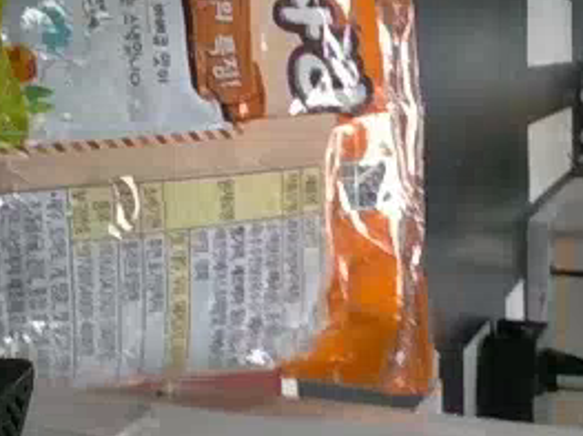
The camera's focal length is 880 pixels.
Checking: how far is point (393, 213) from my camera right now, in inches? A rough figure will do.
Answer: Roughly 9 in.
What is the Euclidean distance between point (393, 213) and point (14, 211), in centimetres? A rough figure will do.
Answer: Roughly 9 cm.
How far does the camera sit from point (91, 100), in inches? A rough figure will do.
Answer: Roughly 7 in.
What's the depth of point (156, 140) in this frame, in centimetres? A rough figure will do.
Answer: Roughly 19 cm.
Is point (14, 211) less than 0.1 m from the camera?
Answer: No.
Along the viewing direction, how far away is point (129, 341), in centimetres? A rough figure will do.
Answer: Roughly 20 cm.
